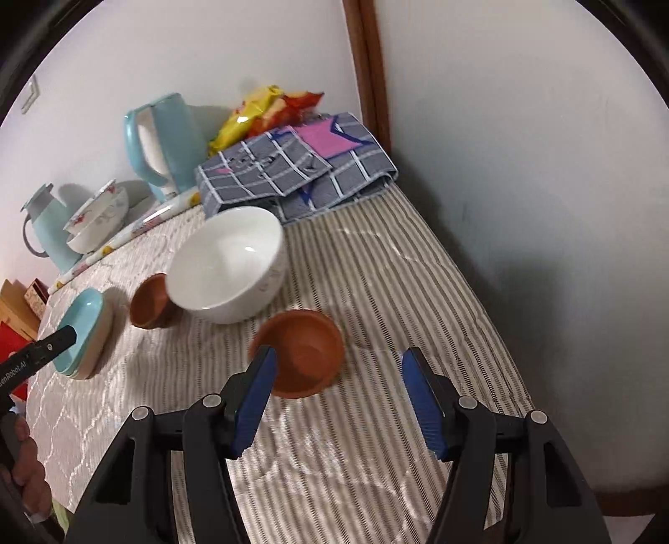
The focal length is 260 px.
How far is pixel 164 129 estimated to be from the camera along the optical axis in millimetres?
303

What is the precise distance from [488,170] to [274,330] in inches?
12.73

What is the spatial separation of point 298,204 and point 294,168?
2.28 inches

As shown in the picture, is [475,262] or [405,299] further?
[475,262]

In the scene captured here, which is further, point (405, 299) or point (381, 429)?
point (405, 299)

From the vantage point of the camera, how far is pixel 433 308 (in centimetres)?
21.6

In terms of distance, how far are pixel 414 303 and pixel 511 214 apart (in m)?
0.19

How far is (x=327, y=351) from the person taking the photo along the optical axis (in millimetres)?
197

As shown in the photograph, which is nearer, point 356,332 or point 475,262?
point 356,332

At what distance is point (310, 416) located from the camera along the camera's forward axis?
0.579 ft

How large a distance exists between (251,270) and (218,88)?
456 millimetres

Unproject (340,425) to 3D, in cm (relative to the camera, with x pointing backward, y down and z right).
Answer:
(-17.0, 10.3, 0.1)

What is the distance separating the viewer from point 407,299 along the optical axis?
22.4cm

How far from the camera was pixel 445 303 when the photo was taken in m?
0.22

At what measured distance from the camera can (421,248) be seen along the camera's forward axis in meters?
0.26

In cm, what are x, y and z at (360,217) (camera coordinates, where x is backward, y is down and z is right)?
(-29.7, -8.0, 2.5)

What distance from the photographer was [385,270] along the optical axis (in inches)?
9.73
